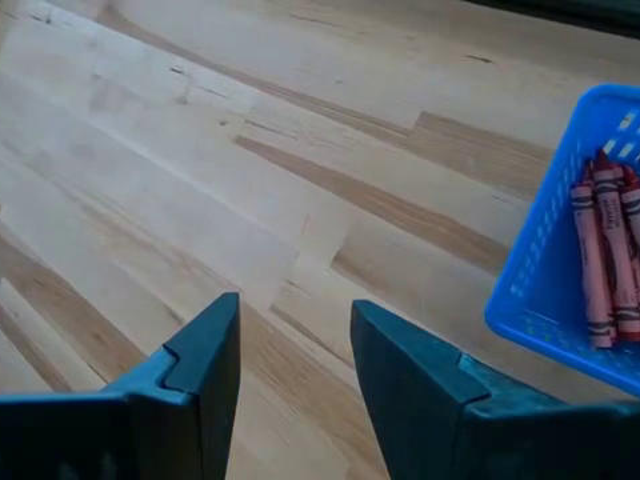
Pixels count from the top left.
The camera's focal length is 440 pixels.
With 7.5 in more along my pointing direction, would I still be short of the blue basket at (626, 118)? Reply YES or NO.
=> NO
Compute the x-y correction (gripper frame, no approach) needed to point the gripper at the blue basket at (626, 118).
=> Shift 0.145 m to the right and 0.040 m up.
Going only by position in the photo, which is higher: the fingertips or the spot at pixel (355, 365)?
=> The fingertips are higher in the photo.
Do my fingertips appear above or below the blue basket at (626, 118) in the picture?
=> In the picture, the fingertips are below the blue basket at (626, 118).
